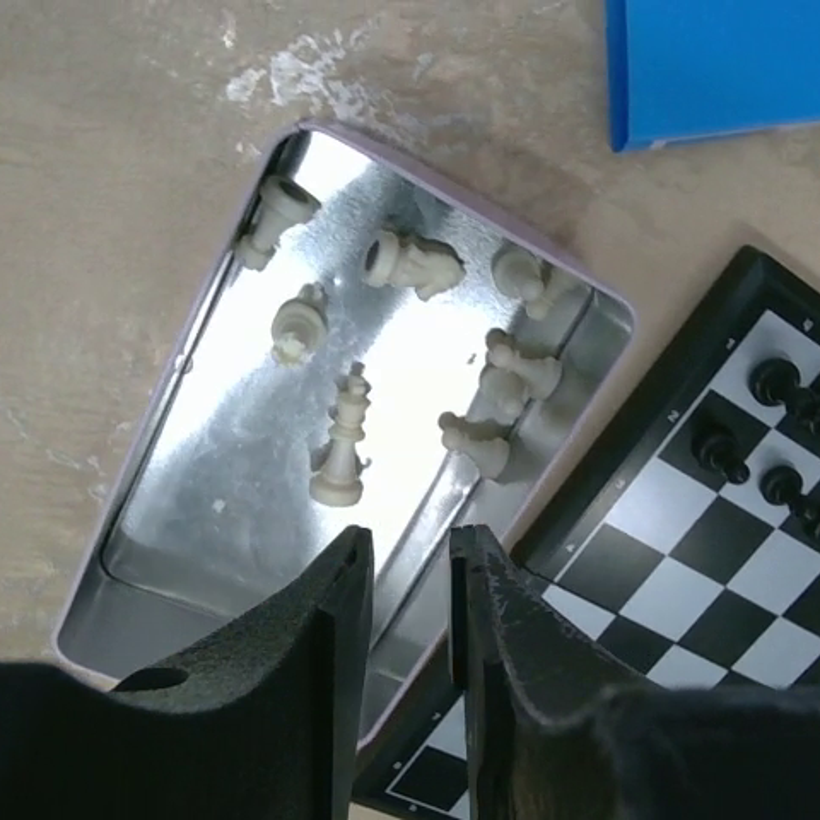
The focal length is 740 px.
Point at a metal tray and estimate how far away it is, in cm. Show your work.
Location: (216, 528)
Opposite edges: (165, 375), (501, 535)
Apparent span = √((501 - 165)² + (535 - 375)²) = 372 px
Real span ≈ 13.2 cm
Distance = focal length × real span / apparent span = 740 × 13.2 / 372 = 26.3 cm
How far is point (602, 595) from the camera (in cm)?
29.1
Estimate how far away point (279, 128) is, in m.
0.225
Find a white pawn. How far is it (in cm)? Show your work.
Location: (291, 205)
Opposite edges: (235, 253), (300, 187)
Apparent span = √((300 - 235)² + (253 - 187)²) = 93 px
Real span ≈ 2.9 cm
Distance = focal length × real span / apparent span = 740 × 2.9 / 93 = 23.1 cm
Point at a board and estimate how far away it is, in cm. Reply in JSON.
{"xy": [728, 590], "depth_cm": 29.6}
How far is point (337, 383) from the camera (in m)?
0.258
